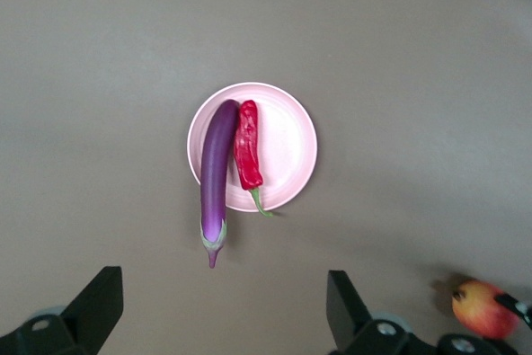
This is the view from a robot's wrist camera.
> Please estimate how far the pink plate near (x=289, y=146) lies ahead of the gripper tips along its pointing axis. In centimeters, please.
39.0
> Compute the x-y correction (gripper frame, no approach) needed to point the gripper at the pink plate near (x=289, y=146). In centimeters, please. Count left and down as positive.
(-7.6, -4.8)
